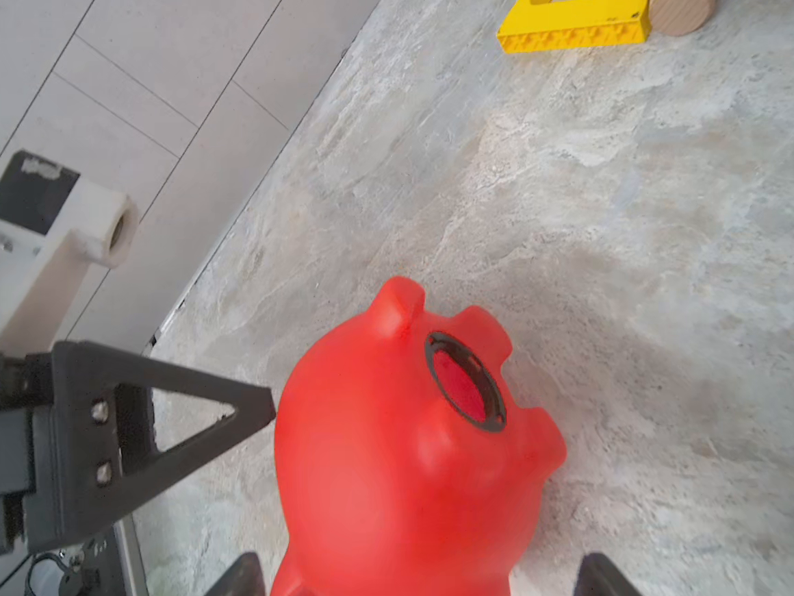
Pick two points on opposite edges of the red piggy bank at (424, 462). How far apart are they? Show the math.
Physical size ~ 10.1 cm
Opposite edges: (274, 441), (545, 480)
Apparent size = sqrt((545 - 274)**2 + (480 - 441)**2) = 274 px
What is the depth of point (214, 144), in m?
0.531
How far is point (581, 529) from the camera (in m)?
0.201
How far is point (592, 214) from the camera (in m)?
0.250
